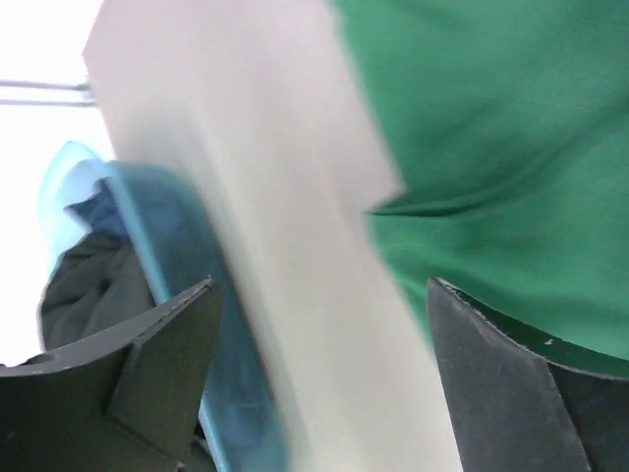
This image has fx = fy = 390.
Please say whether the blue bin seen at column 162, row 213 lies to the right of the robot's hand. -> nope
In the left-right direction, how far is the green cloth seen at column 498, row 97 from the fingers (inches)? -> 2.7 inches to the right
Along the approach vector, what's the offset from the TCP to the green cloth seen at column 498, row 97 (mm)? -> about 58 millimeters
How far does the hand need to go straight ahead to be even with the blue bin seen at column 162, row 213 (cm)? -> about 11.2 centimeters
